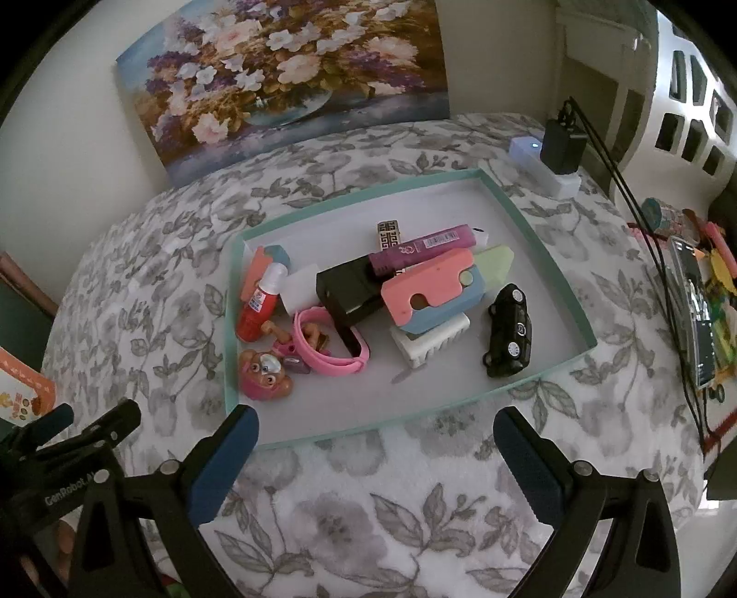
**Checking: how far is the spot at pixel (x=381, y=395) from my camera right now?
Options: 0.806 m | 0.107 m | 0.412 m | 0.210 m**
0.210 m

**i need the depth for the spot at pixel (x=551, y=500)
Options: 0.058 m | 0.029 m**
0.058 m

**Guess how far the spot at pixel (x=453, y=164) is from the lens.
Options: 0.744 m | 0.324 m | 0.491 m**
0.324 m

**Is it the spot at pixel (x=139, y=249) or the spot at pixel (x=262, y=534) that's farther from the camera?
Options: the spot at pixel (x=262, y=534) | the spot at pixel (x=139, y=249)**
the spot at pixel (x=139, y=249)

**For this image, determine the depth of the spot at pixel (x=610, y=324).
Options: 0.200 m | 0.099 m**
0.200 m

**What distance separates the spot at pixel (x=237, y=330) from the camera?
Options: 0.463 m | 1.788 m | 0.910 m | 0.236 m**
0.236 m

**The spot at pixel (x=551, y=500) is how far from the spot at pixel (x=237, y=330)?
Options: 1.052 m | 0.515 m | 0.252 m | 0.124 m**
0.252 m

